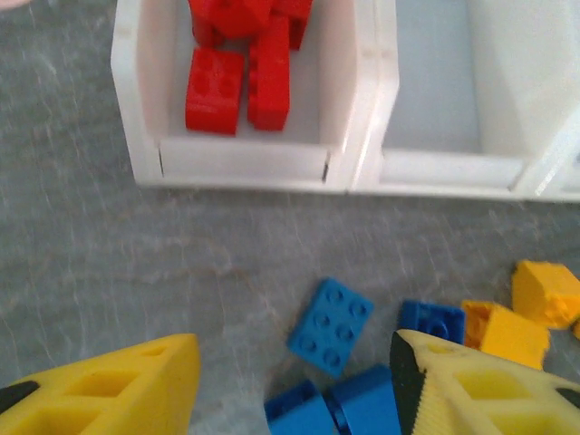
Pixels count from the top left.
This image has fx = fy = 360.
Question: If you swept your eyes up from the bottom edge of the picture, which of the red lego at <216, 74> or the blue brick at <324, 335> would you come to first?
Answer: The blue brick.

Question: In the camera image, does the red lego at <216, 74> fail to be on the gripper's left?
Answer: No.

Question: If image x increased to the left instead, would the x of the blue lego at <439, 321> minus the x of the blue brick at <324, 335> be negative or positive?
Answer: Negative.

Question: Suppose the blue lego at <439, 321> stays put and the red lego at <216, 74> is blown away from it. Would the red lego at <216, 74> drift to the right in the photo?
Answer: No.

